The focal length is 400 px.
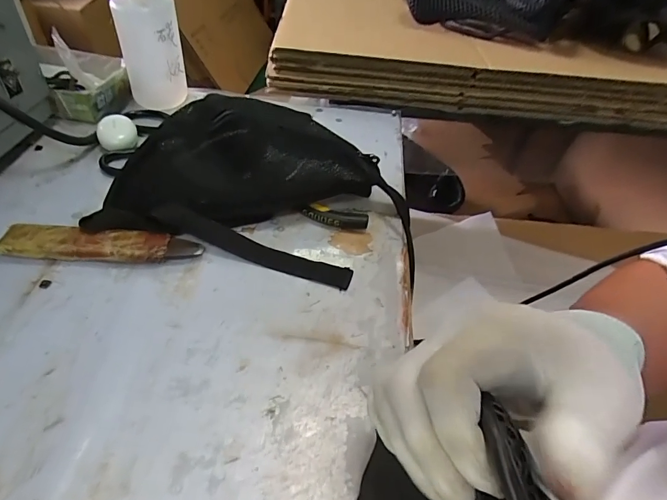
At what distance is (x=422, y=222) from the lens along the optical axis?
0.88 m

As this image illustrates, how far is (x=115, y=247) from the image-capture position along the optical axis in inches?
14.02

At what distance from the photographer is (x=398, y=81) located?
1.970 feet

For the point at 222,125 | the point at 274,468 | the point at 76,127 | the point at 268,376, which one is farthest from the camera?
the point at 76,127

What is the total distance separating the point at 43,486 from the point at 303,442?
0.17 metres

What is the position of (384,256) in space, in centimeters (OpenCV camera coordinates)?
(5.0, 0.6, 41.3)

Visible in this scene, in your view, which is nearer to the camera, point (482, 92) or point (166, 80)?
point (166, 80)

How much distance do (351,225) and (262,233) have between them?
93mm

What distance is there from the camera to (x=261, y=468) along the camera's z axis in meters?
0.26

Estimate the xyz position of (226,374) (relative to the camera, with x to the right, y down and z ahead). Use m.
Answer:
(-0.083, 0.096, 0.304)

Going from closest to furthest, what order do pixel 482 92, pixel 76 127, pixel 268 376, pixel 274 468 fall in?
pixel 274 468 < pixel 268 376 < pixel 76 127 < pixel 482 92

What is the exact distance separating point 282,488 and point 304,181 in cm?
28.0

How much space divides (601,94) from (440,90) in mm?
219

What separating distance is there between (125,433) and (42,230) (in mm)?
221

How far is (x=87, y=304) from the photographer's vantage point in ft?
1.09

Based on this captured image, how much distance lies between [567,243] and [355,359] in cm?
74.0

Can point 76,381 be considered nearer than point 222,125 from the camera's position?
Yes

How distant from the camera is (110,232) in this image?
0.37 metres

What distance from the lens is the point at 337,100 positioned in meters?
0.62

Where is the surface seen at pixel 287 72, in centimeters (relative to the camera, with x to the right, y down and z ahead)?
(-7.0, -26.1, 59.2)

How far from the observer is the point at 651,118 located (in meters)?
0.64

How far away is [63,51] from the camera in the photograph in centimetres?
47.9
